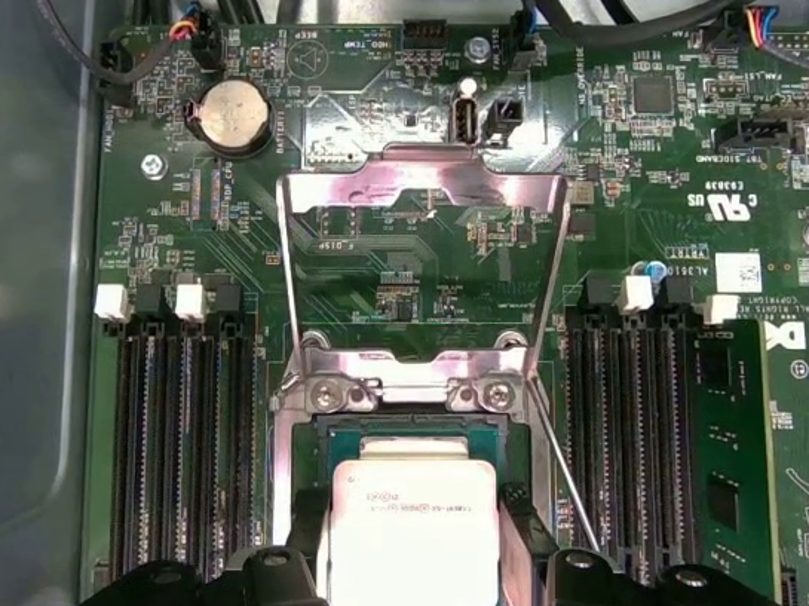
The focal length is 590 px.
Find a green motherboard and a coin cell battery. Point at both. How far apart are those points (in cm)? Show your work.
Green motherboard: at (398, 104), depth: about 17.3 cm
Coin cell battery: at (232, 112), depth: about 16.7 cm
Difference across the image: about 4.8 cm
Depth difference = 17.3 - 16.7 = 0.6 cm
Straight-line distance = sqrt(difference across the image^2 + depth difference^2) = sqrt(4.8^2 + 0.6^2) = 4.8 cm
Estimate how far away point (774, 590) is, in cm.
12.8
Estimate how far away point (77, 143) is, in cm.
16.3
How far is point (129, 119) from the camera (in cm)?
17.3
